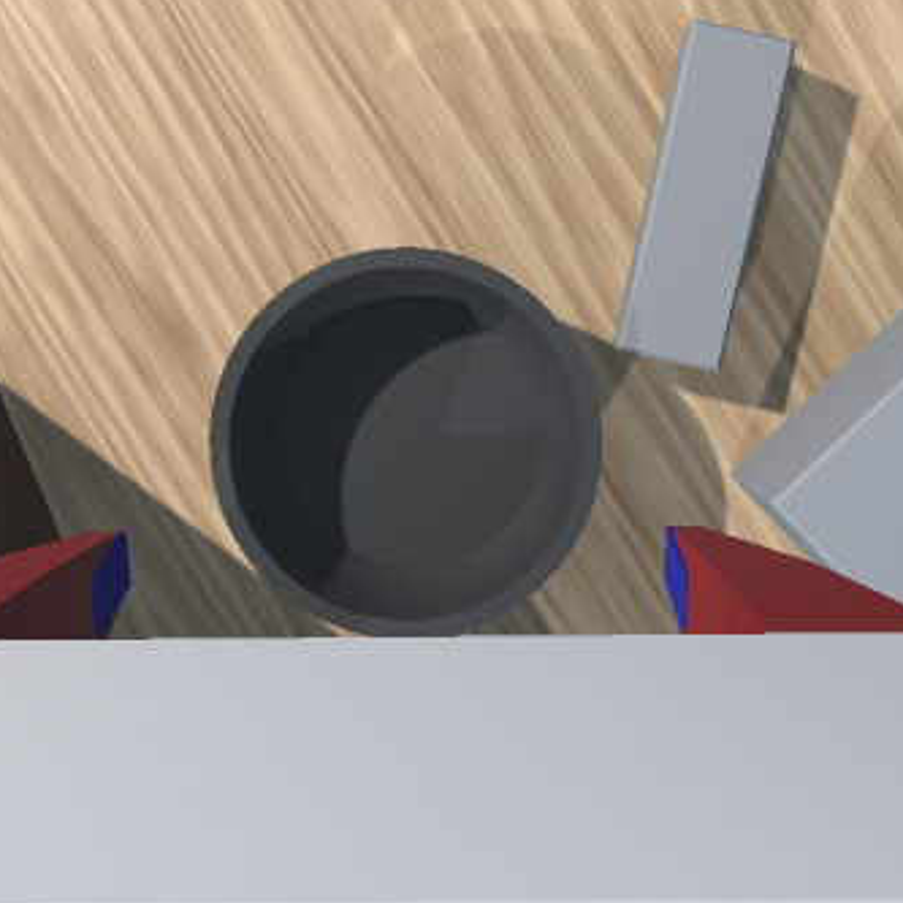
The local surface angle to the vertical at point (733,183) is 90°.
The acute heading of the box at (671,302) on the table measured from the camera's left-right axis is 78°.
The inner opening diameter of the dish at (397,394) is 62 mm.
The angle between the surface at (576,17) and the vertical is 90°.
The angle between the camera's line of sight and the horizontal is 84°.
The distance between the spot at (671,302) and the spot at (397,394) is 53 mm.
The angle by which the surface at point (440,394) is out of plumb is 90°.
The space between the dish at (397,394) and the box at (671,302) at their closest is 8 mm.
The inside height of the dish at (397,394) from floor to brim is 19 mm.
